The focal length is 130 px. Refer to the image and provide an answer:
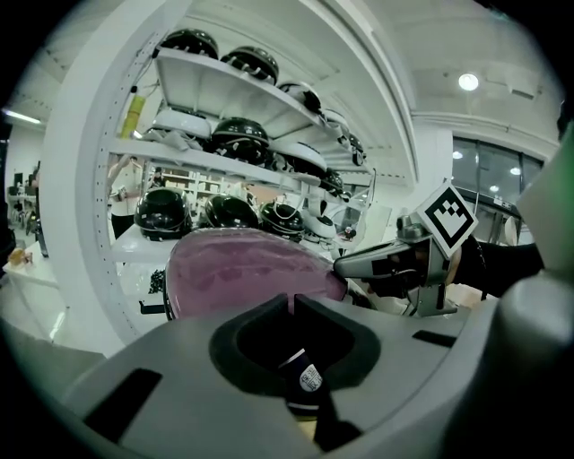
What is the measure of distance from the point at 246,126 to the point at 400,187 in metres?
4.75

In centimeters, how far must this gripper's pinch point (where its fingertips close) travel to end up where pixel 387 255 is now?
11.2

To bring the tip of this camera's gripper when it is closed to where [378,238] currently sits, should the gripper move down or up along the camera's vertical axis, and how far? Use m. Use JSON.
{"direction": "down", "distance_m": 0.304}

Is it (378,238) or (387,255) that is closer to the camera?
(387,255)

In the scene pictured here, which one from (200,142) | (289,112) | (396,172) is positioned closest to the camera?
(200,142)

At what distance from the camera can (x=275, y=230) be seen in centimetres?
91.0

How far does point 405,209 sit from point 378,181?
1.29 m

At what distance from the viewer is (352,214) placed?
502.6cm

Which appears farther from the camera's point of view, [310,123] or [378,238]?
[378,238]

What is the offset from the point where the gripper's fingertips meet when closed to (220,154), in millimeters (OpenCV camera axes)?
(-298, -364, 396)

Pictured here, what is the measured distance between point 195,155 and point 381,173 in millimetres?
4916

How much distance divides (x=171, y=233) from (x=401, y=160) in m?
3.35

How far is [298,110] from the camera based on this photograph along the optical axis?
591 mm

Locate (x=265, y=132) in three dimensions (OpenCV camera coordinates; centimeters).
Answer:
(-11.9, -48.8, 61.1)

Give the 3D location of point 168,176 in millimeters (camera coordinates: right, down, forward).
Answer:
(-3980, -1695, 3487)

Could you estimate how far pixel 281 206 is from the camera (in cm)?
96.7

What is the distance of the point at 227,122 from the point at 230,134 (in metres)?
0.10

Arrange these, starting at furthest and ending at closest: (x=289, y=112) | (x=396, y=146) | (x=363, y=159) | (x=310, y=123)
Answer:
(x=396, y=146) > (x=363, y=159) > (x=310, y=123) > (x=289, y=112)

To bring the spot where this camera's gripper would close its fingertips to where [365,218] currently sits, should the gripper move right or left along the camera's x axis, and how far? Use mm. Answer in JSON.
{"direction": "right", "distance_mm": 860}

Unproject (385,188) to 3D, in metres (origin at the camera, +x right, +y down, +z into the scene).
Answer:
(3.138, -1.246, 3.774)

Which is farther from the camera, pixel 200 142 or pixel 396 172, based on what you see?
pixel 396 172

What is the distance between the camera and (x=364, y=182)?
4553 mm

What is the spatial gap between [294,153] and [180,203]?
0.69m

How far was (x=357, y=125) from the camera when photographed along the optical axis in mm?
1862

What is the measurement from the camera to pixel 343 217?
5.31 meters

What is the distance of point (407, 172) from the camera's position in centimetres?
238.1

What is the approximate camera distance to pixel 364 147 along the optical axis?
255.0cm
